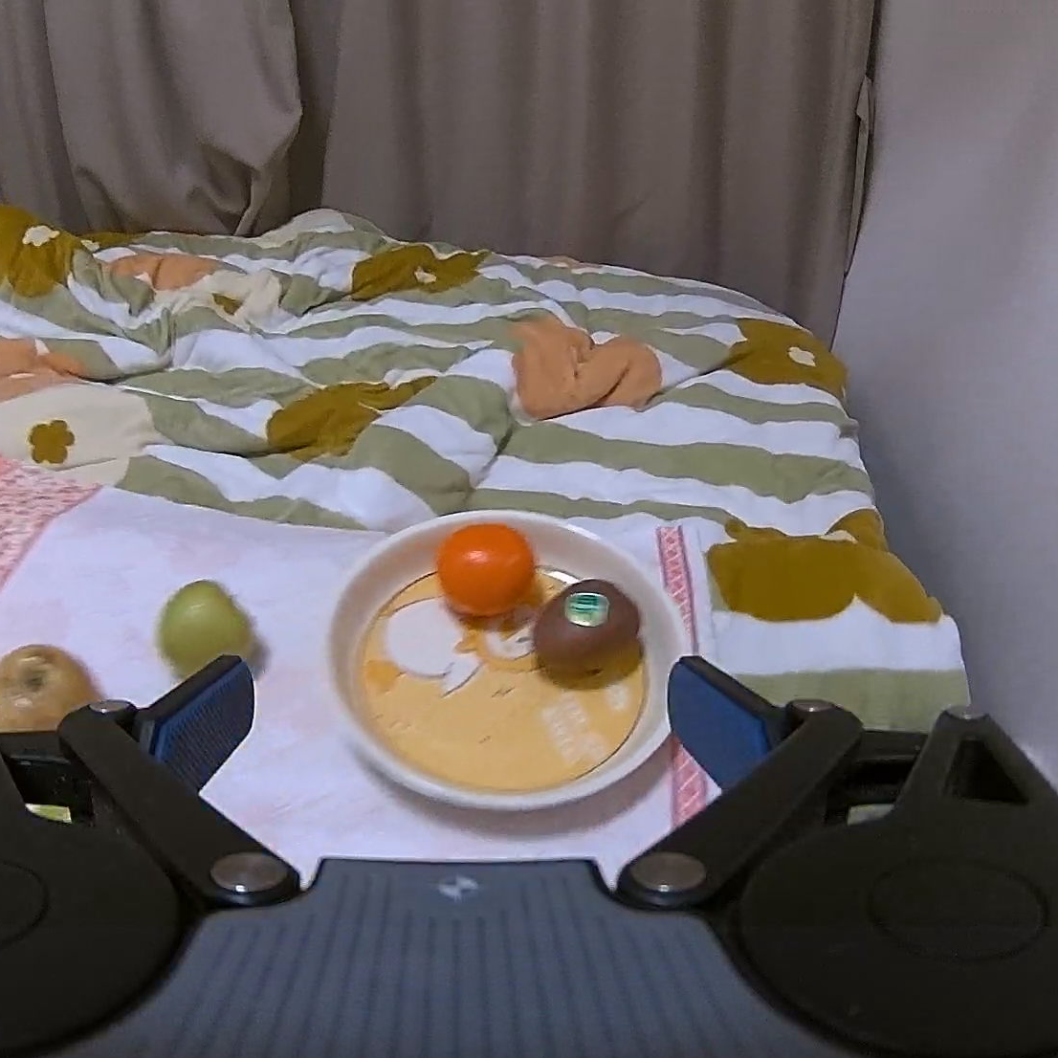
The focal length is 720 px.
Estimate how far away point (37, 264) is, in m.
1.045
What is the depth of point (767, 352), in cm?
103.4
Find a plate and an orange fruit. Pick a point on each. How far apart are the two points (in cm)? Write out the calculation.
Plate: at (565, 549), depth ≈ 44.2 cm
Orange fruit: at (485, 566), depth ≈ 40.4 cm
Difference across the image ≈ 5.2 cm
Depth difference = 44.2 - 40.4 = 3.8 cm
Distance = √(difference across the image² + depth difference²) = √(5.2² + 3.8²) = 6.4 cm
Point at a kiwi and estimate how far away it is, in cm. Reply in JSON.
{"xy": [33, 687], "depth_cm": 31.1}
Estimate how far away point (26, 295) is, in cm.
103.3
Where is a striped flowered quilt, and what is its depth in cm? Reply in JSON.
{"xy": [315, 372], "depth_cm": 99.9}
